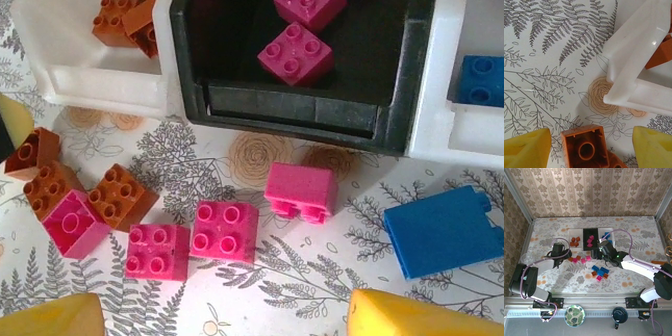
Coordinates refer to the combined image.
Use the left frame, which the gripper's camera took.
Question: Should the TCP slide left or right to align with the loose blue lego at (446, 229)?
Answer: Should be right.

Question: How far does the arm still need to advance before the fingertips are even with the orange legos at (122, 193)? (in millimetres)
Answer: 150 mm forward.

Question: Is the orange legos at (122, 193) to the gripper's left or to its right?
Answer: For the orange legos at (122, 193), it's left.

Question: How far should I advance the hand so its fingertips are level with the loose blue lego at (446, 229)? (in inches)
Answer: Estimated 2.9 in.

